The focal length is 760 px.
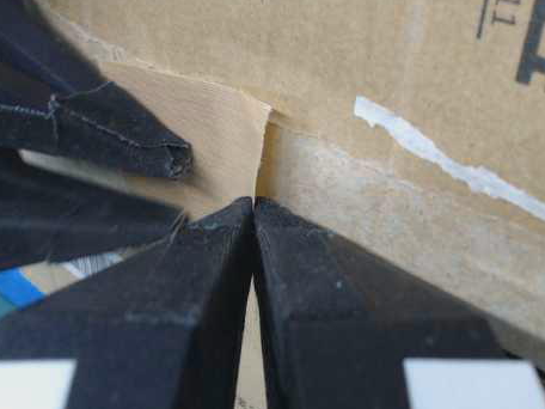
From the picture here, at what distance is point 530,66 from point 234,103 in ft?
0.20

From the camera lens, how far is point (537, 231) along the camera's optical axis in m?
0.11

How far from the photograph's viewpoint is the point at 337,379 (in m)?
0.07

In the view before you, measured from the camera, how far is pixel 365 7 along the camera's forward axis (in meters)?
0.12

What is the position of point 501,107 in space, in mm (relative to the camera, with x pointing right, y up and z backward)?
(32, 14, -108)

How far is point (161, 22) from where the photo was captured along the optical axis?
0.524ft

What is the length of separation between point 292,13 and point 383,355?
0.08 meters

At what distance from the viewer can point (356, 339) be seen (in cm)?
7.1

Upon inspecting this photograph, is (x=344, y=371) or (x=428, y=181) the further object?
(x=428, y=181)

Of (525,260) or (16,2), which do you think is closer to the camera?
(525,260)

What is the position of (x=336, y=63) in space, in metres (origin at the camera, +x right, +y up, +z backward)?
(0.011, 0.024, -0.129)

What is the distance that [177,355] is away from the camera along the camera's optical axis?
0.07 metres

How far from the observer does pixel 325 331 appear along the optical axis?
2.84 inches

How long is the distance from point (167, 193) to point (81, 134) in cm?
3.1

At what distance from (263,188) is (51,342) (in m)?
0.10

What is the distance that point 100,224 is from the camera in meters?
0.16

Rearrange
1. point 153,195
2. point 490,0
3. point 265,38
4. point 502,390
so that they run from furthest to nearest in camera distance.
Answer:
point 153,195
point 265,38
point 490,0
point 502,390

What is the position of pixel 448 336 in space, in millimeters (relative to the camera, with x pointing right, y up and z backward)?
(16, -12, -72)

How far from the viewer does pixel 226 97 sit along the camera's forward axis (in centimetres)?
15.0

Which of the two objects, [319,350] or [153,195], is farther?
[153,195]

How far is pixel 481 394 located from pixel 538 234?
0.05 meters

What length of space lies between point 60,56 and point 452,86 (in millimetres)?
99

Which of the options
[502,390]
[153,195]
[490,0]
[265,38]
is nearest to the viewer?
[502,390]
